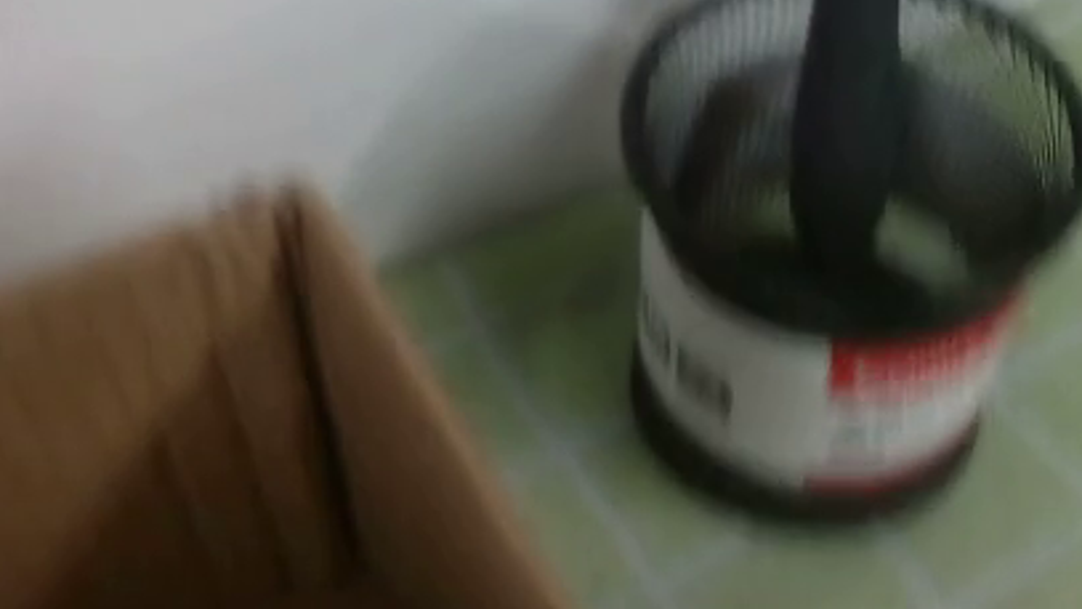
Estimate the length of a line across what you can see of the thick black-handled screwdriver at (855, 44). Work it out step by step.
Physical size: about 1.8 cm
Endpoints: (807, 40), (899, 48)
Size in the image = sqrt((899 - 807)^2 + (48 - 40)^2) = 92 px
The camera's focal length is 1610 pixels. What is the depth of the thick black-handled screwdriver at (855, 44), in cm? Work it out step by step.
Distance from the camera = focal length * physical size / size in the image = 1610 * 1.8 / 92 = 31.5 cm
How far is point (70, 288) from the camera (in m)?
0.251
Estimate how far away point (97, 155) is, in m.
0.324
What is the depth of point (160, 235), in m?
0.255
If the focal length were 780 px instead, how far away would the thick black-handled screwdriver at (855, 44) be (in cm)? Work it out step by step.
Distance from the camera = focal length * physical size / size in the image = 780 * 1.8 / 92 = 15.3 cm
